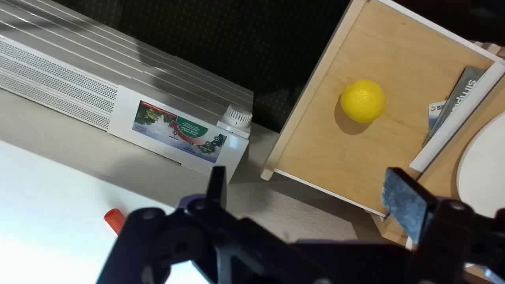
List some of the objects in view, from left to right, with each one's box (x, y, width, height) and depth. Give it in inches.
- white electric heater: [0, 0, 253, 180], 24.3 in
- red marker: [104, 209, 21, 26], 21.2 in
- wooden drawer: [262, 0, 239, 216], 19.1 in
- yellow ball: [340, 79, 45, 44], 18.4 in
- grey booklet: [423, 66, 63, 81], 19.2 in
- white round plate: [456, 113, 49, 105], 20.5 in

